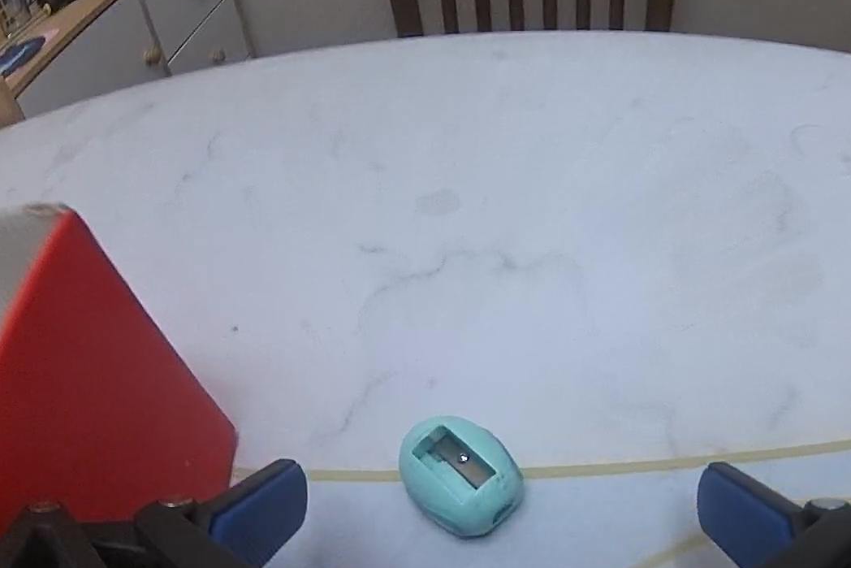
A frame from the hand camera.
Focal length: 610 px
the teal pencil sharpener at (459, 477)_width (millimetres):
39
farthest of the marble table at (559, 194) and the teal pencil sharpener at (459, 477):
marble table
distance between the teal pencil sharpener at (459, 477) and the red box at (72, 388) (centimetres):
10.7
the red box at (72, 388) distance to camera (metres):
0.112
